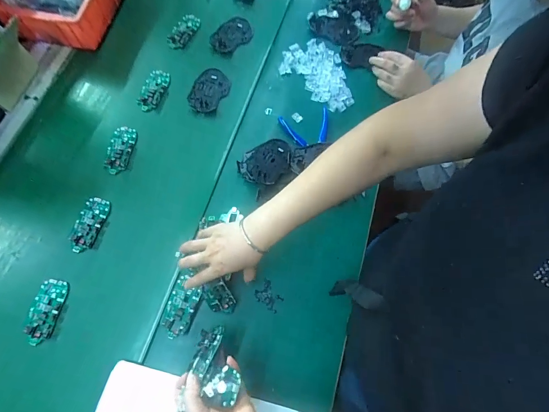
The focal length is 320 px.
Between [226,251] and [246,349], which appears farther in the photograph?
[246,349]

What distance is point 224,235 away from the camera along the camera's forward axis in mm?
470

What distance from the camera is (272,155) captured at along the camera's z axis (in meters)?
0.609

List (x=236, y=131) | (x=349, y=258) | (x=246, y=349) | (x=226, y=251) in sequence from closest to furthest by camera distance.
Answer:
1. (x=226, y=251)
2. (x=246, y=349)
3. (x=349, y=258)
4. (x=236, y=131)

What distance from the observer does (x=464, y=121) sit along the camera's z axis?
0.298 metres

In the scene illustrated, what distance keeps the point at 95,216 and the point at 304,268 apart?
0.388 meters

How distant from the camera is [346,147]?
38.4 centimetres

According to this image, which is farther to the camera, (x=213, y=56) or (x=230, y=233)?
(x=213, y=56)

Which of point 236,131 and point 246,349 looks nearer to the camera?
point 246,349

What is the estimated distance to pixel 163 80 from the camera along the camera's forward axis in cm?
67.6

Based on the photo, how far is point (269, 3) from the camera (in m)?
0.749

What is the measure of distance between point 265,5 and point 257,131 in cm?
34.7

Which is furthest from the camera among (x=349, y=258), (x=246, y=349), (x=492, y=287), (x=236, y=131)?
(x=236, y=131)

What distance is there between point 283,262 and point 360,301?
199 mm

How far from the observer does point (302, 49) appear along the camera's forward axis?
71.3cm

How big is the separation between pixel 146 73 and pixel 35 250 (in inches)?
15.98

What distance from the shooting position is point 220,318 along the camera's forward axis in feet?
1.685

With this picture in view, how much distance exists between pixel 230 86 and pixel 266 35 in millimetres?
148

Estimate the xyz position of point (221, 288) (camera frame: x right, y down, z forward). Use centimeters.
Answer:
(-8.5, 13.2, 50.7)

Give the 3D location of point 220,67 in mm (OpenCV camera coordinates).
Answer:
(-119, -304, 695)

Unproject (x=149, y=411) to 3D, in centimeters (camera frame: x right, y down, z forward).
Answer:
(-18.7, 30.7, 47.5)

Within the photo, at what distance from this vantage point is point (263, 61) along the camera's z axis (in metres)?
0.703

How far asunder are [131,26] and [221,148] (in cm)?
38.0
